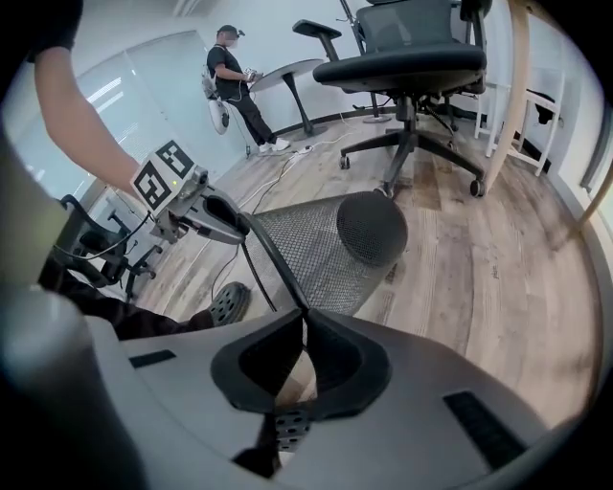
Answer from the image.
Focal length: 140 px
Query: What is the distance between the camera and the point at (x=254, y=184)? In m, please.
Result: 1.019 meters
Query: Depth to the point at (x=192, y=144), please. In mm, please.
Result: 1323 millimeters
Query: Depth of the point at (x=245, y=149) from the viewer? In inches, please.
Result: 76.3 inches
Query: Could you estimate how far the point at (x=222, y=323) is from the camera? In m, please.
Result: 0.341 meters
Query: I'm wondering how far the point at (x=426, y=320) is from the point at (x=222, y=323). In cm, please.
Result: 51.3 centimeters
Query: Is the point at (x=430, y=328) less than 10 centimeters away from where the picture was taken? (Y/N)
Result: N
